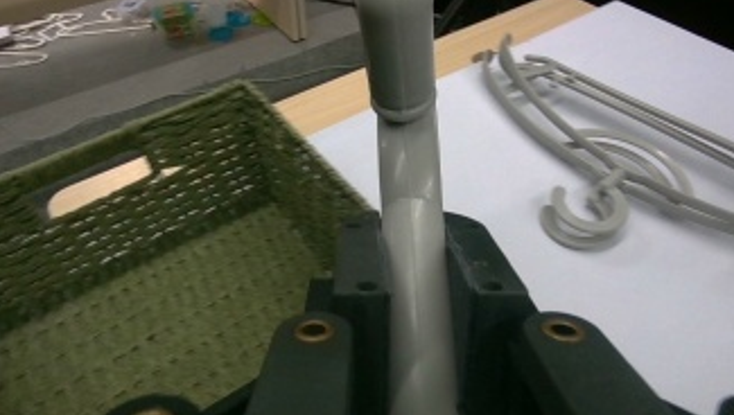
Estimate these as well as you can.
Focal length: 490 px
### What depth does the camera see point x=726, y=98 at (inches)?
Depth: 22.2 inches.

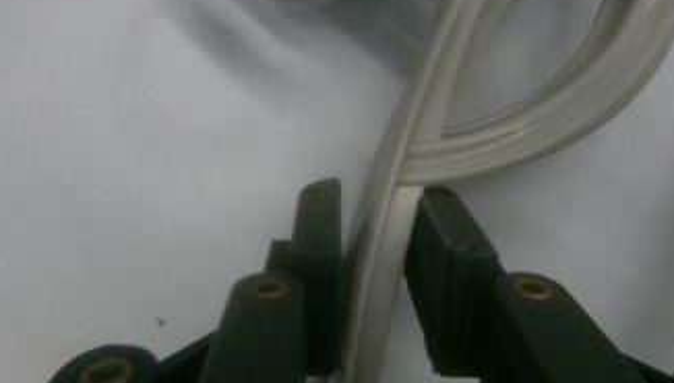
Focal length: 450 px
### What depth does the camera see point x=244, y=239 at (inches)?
Depth: 5.2 inches.

